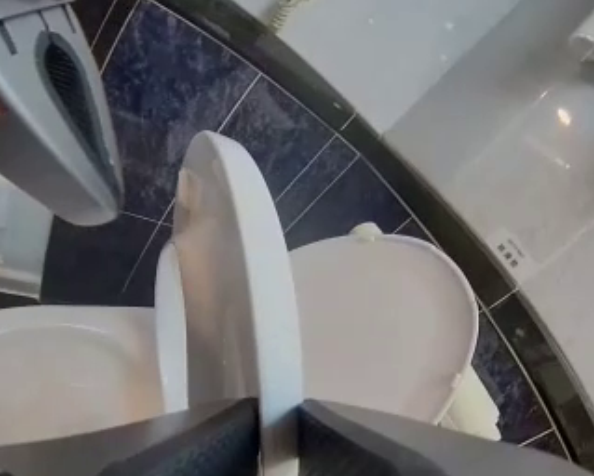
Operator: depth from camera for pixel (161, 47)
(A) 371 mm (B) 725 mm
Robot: A
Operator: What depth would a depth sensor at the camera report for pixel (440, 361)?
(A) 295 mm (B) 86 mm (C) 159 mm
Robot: A
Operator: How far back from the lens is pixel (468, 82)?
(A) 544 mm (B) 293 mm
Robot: A
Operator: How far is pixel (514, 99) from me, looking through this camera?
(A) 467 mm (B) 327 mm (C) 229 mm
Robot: A
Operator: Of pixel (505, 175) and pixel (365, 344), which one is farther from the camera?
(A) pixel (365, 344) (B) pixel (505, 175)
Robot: B
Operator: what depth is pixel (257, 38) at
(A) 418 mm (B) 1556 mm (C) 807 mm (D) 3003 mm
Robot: A
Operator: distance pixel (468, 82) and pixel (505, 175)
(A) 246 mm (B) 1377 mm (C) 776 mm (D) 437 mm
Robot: A
